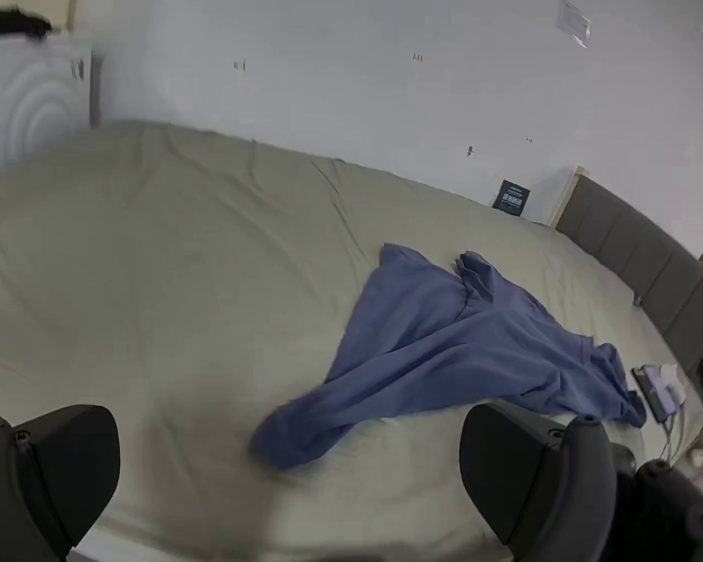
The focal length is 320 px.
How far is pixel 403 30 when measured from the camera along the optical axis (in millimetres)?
877

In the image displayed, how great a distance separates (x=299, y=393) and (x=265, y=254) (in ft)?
0.721

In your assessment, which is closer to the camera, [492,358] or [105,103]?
[492,358]

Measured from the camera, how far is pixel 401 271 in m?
0.480

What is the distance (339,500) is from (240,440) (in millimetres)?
96

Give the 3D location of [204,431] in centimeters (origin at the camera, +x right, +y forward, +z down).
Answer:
(-11.7, 22.5, 13.0)

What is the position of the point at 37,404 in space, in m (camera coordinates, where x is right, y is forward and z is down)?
(-0.260, 0.163, 0.118)

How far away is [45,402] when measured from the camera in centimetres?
17.0

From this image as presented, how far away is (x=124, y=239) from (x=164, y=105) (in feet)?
3.111

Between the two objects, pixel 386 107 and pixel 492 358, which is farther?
pixel 386 107

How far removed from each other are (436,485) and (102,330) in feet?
1.172

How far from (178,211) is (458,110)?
1078 millimetres

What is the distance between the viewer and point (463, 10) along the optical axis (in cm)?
82.8

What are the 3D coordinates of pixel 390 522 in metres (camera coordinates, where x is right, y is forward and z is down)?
(0.042, 0.212, 0.198)

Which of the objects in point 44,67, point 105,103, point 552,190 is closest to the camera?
point 44,67

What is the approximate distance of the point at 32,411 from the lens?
0.156 metres

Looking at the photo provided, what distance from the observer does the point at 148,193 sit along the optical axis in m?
0.473

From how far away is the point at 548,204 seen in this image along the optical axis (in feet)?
4.362

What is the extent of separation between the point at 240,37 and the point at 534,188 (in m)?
1.372

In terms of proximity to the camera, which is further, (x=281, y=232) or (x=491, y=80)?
(x=491, y=80)

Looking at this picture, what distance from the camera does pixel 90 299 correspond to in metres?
0.269

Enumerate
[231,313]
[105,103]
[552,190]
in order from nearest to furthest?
[231,313] < [105,103] < [552,190]

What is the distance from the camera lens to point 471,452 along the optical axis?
0.288 feet
